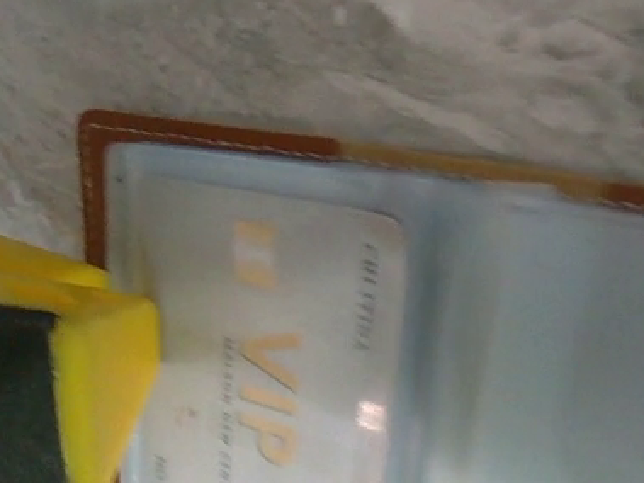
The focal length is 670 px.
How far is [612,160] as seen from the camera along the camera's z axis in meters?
0.095

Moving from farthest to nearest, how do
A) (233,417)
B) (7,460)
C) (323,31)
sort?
(233,417), (323,31), (7,460)

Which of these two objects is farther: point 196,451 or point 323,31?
point 196,451

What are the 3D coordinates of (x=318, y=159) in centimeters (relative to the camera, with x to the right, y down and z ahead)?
(-0.1, -1.4, 11.7)

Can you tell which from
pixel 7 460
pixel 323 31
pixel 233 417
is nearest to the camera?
pixel 7 460

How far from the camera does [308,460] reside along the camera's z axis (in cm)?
12.7

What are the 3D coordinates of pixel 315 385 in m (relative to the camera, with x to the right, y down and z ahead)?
(-0.001, 0.027, 0.123)

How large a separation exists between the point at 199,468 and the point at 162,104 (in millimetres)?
76

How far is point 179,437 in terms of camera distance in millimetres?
142

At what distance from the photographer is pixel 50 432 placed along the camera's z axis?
0.093 m

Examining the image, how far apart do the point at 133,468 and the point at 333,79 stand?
10.1 centimetres

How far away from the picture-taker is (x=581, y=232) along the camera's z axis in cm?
9.9

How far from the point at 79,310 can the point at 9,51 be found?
0.243 ft

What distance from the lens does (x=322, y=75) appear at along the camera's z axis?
0.372ft

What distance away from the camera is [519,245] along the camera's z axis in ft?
0.340

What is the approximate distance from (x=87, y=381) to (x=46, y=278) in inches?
0.97

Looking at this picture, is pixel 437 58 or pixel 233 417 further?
pixel 233 417

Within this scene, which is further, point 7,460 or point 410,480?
point 410,480

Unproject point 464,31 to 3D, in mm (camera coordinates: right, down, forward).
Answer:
(21, -31, 101)

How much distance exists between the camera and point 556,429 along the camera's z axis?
10.7 cm

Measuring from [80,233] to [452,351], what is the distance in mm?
87

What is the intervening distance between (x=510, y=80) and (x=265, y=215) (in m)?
0.048

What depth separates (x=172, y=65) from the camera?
127 millimetres
